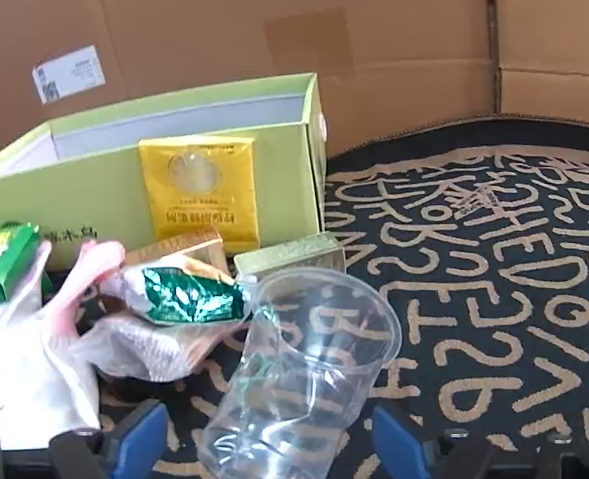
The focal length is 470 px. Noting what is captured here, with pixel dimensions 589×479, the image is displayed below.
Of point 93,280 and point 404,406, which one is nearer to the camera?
point 404,406

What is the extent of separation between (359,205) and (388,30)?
160 millimetres

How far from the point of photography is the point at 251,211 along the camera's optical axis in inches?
11.44

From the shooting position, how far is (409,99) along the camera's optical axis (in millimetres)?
408

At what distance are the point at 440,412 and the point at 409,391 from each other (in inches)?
0.73

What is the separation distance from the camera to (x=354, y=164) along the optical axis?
1.402 ft

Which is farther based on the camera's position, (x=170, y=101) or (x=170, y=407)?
(x=170, y=101)

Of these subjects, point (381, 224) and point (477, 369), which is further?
point (381, 224)

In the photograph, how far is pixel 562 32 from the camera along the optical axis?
342 mm

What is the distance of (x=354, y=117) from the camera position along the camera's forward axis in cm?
42.0

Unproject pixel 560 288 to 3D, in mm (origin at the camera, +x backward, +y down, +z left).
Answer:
(-241, 24, -155)

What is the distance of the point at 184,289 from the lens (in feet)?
0.701

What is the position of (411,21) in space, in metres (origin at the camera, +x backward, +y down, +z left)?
(-0.370, -0.190, -0.102)

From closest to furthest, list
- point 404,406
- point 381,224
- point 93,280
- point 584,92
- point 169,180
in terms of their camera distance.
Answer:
point 404,406 → point 93,280 → point 169,180 → point 381,224 → point 584,92

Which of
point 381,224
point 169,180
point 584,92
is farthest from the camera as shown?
point 584,92

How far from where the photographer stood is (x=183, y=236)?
0.289 metres

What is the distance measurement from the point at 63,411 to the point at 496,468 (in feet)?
0.647

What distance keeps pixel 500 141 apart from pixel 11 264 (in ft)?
1.349

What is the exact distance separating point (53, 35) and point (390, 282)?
1.266ft

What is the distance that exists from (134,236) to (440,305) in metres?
0.204

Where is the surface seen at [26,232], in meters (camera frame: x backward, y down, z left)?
(-0.294, -0.009, 0.187)

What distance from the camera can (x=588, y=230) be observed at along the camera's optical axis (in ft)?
0.937

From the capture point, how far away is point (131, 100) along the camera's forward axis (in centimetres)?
42.4
